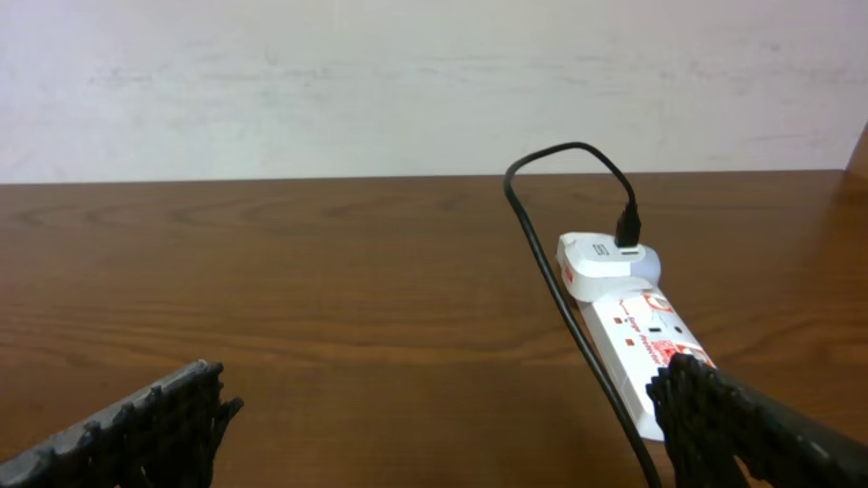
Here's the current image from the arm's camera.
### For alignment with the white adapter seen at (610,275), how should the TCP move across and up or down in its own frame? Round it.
right: 0.14 metres; down: 0.09 metres

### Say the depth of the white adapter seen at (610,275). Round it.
approx. 0.34 metres

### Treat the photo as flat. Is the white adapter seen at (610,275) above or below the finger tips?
above

